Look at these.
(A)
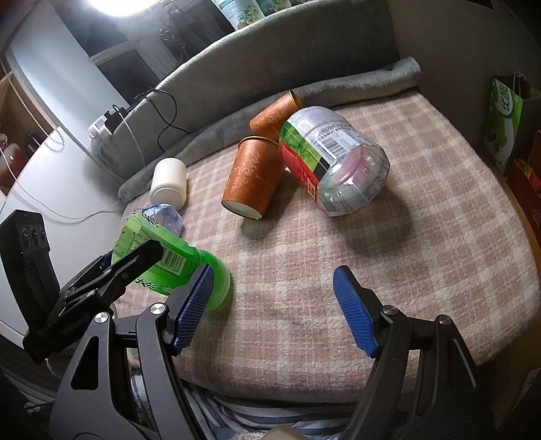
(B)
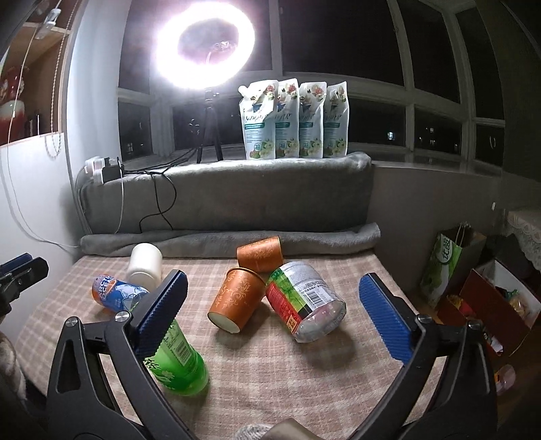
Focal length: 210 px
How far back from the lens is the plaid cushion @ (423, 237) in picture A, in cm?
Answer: The picture puts the plaid cushion @ (423, 237) in picture A at a depth of 15.1 centimetres.
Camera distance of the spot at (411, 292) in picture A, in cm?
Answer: From where the picture was taken, the spot at (411, 292) in picture A is about 13.3 centimetres away.
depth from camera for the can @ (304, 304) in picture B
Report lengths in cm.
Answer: In camera coordinates, the can @ (304, 304) in picture B has a depth of 22.9 centimetres.
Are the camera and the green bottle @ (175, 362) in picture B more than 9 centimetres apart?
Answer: yes
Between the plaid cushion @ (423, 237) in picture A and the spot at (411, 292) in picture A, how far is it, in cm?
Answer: Between the spot at (411, 292) in picture A and the plaid cushion @ (423, 237) in picture A, the distance is 5.1 centimetres.
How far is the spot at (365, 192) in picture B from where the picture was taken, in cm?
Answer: The depth of the spot at (365, 192) in picture B is 45.8 centimetres.
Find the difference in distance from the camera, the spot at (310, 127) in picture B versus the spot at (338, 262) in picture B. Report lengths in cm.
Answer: From the camera, the spot at (310, 127) in picture B is more distant than the spot at (338, 262) in picture B by 10.3 centimetres.
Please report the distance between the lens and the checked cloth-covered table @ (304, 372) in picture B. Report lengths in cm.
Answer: The camera's distance to the checked cloth-covered table @ (304, 372) in picture B comes out to 20.0 centimetres.
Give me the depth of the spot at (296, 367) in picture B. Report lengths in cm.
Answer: The spot at (296, 367) in picture B has a depth from the camera of 20.8 centimetres.
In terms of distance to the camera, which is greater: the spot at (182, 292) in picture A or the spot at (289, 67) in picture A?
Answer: Comparing the spot at (289, 67) in picture A and the spot at (182, 292) in picture A, the more distant object is the spot at (289, 67) in picture A.
